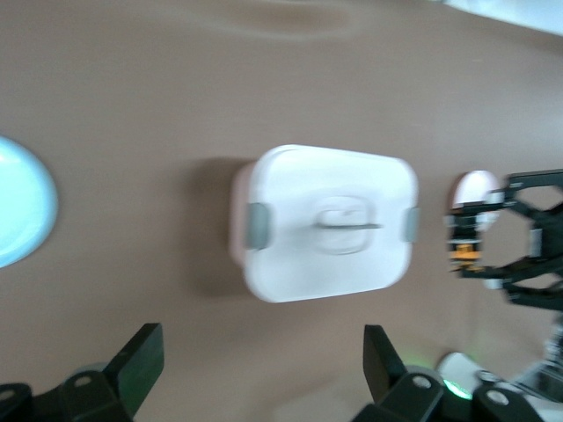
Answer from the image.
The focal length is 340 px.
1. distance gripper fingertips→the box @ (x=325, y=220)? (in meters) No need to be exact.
0.38
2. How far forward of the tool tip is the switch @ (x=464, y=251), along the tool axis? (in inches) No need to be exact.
9
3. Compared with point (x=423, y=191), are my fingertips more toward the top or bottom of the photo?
bottom
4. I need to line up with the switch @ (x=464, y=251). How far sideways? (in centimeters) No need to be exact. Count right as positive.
21
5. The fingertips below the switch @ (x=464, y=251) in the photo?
yes
